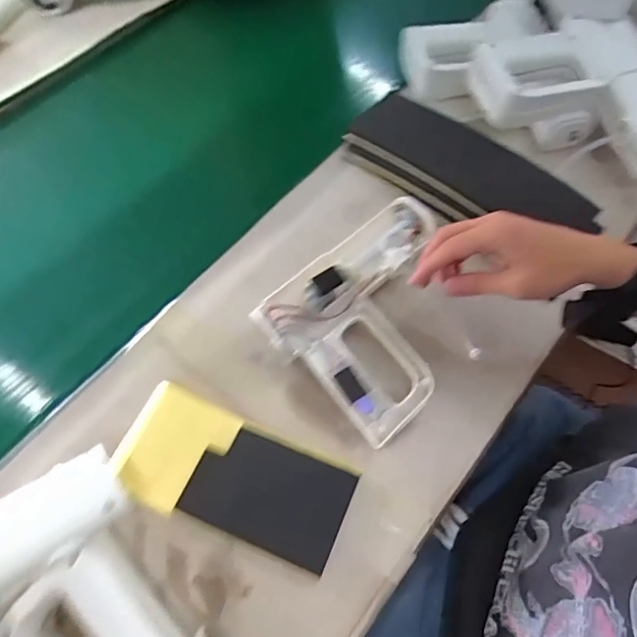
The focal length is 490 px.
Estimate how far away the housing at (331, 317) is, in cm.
49.9
